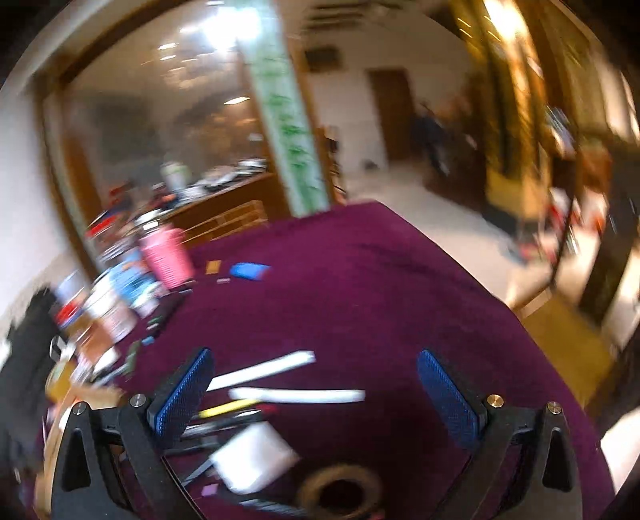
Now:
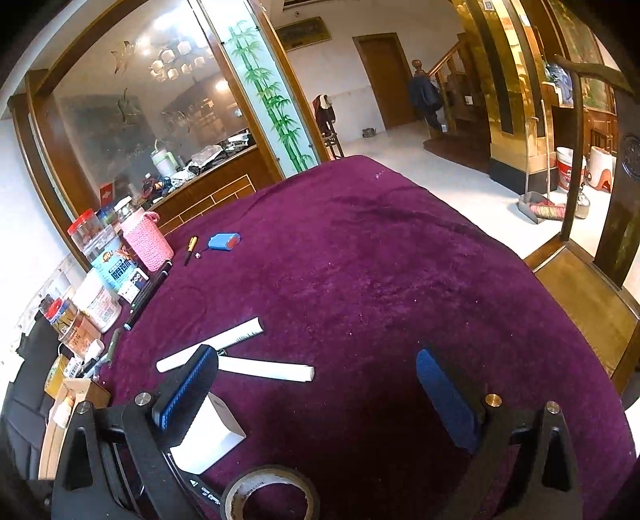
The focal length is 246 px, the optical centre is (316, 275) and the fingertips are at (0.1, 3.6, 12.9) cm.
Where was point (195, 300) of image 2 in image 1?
[224, 324]
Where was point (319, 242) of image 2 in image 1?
[348, 286]
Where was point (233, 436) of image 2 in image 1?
[281, 453]
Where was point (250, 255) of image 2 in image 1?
[281, 288]
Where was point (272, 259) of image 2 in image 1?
[305, 296]
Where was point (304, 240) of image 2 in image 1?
[334, 281]
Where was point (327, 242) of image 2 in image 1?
[356, 286]
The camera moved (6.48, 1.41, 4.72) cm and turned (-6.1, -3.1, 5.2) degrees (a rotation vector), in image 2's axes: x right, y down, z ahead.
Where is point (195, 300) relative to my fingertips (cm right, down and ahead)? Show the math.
Match in image 1: (224, 324)
Lens distortion: too large to triangulate
Depth ≈ 32.5 cm
Right of the camera ≈ -17.5 cm
Down from the camera ≈ 3.6 cm
From the fingertips = (right, down, depth) − fingertips = (-17.5, 3.6, 32.5) − (0.1, 3.6, 12.9) = (-17.6, 0.0, 19.6) cm
Between the fingers? no
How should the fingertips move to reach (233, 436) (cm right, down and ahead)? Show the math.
Match in image 1: (281, 453)
Lens distortion: too large to triangulate
Depth ≈ 14.0 cm
Right of the camera ≈ -5.9 cm
Down from the camera ≈ 11.4 cm
From the fingertips = (right, down, depth) − fingertips = (-5.9, 11.4, 14.0) − (0.1, 3.6, 12.9) = (-6.0, 7.8, 1.1) cm
Between the fingers? no
